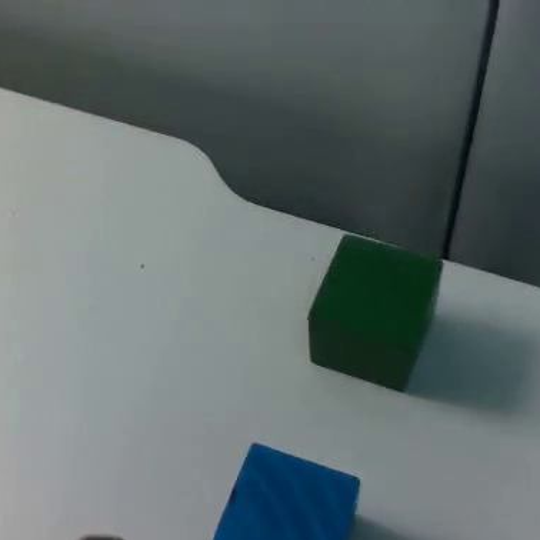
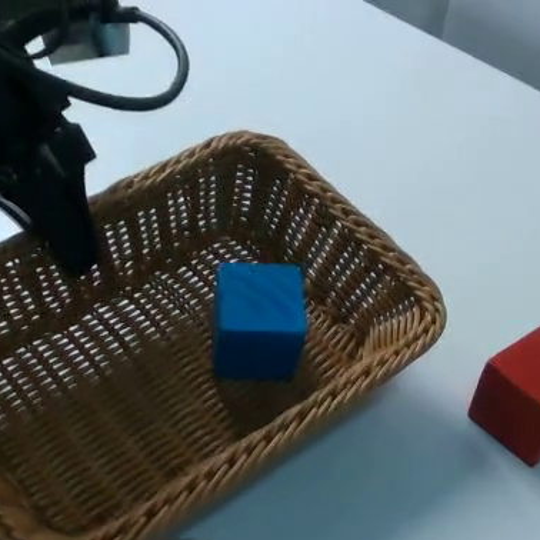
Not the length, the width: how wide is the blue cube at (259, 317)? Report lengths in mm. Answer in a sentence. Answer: The breadth of the blue cube at (259, 317) is about 54 mm.
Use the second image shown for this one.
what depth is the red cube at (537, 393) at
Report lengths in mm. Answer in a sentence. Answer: Looking through the camera, the red cube at (537, 393) is about 485 mm away.
